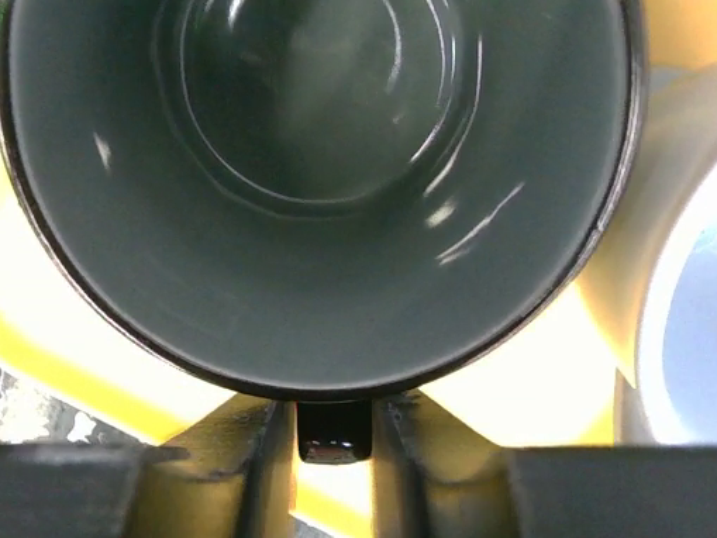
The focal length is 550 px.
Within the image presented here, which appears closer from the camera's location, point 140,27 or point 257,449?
point 257,449

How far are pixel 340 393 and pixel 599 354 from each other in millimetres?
132

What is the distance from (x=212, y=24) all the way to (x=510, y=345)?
0.135 meters

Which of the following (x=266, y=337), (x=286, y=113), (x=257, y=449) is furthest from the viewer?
(x=286, y=113)

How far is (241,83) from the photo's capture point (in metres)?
0.137

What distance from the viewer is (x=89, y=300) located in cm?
8.3

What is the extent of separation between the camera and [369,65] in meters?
0.140

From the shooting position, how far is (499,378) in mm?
195

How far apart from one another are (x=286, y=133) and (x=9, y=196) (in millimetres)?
94

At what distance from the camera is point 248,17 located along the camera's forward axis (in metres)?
0.133

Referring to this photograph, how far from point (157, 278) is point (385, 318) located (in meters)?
0.042

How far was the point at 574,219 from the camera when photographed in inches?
3.49

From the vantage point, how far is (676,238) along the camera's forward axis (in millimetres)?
80

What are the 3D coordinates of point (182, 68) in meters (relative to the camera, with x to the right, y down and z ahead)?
(-0.041, -0.046, 0.127)

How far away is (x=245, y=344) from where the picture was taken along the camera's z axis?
0.096 m

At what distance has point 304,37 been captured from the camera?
137 millimetres

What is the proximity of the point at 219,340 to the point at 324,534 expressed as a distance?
162 millimetres

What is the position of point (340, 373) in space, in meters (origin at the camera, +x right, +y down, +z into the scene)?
(-0.003, 0.018, 0.094)

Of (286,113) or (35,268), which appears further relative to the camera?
(35,268)

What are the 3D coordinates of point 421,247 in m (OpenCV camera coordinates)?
(0.013, -0.005, 0.117)

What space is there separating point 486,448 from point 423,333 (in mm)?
25

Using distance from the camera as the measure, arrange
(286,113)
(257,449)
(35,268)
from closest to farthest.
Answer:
(257,449), (286,113), (35,268)

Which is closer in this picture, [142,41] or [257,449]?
[257,449]
